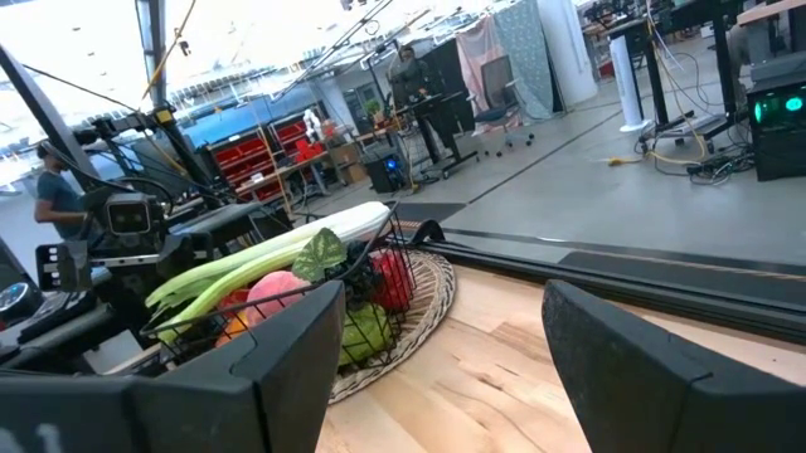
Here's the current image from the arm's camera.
* **required lateral move for the basket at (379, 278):** left
* **the basket forward offset from the gripper tips along the approach axis:** 12.2 inches
